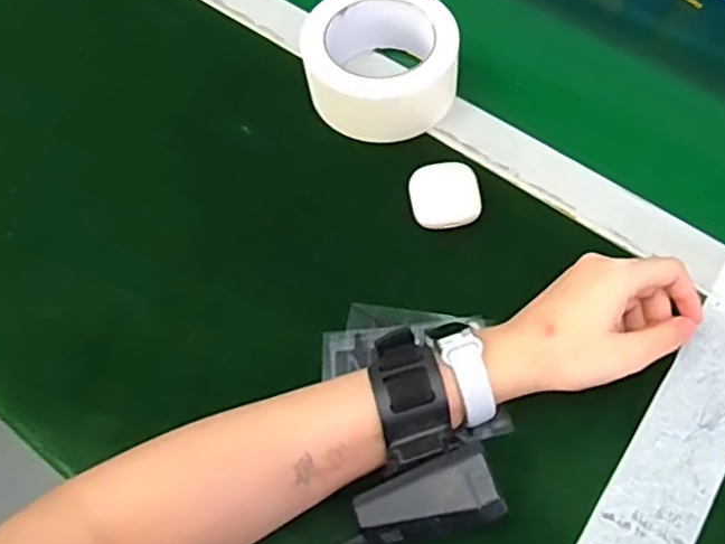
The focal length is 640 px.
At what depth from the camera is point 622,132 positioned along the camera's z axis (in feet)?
2.663

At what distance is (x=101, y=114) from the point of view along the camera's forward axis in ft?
1.752

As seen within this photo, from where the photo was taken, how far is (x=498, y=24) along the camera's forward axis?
0.770 m

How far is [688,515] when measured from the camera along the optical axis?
0.349m

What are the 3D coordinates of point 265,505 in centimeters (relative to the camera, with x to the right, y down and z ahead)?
(-4.3, 11.0, 33.8)

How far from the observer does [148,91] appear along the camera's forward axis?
537 mm

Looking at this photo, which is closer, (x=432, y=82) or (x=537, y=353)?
(x=537, y=353)

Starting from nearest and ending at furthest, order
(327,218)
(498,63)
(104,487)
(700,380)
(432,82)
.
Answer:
(104,487) → (700,380) → (432,82) → (327,218) → (498,63)

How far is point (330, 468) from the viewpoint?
13.45 inches

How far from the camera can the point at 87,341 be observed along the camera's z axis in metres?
0.447

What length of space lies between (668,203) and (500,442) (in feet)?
1.909

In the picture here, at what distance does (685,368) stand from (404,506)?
192mm

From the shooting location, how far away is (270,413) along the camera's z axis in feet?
1.160

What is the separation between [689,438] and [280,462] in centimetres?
23.1

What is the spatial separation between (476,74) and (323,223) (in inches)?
15.93

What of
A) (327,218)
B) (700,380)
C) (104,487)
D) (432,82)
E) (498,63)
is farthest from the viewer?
(498,63)

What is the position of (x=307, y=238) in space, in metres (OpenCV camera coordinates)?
(-0.041, -0.029, 0.528)

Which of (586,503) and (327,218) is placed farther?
(327,218)

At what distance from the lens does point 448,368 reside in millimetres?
342

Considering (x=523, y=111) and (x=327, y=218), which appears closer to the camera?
(x=327, y=218)

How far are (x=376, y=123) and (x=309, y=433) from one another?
23.9 centimetres

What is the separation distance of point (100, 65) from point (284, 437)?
36.0 cm

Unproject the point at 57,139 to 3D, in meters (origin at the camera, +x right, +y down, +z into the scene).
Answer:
(-0.229, -0.105, 0.528)
